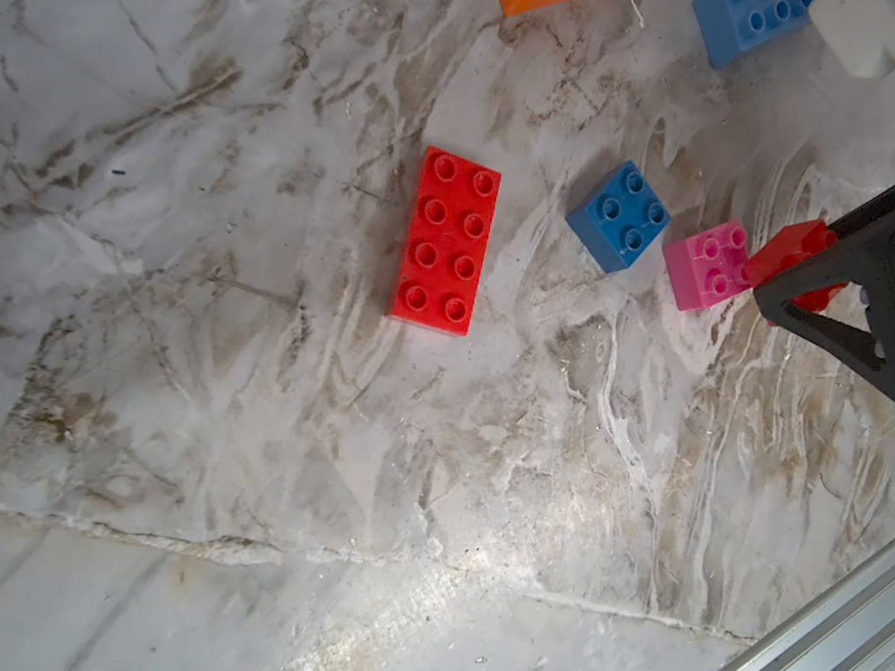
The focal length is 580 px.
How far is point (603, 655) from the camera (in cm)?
28.8
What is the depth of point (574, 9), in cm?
26.2
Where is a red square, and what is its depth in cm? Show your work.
Location: (445, 249)
Opposite edges: (428, 326), (464, 160)
Size in pixels = sqrt((464 - 428)^2 + (326 - 160)^2) = 170 px
Physical size: about 6.4 cm
Distance from the camera = focal length * physical size / size in pixels = 580 * 6.4 / 170 = 21.8 cm
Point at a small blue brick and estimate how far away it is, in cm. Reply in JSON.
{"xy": [756, 4], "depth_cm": 27.1}
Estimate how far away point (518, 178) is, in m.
0.26
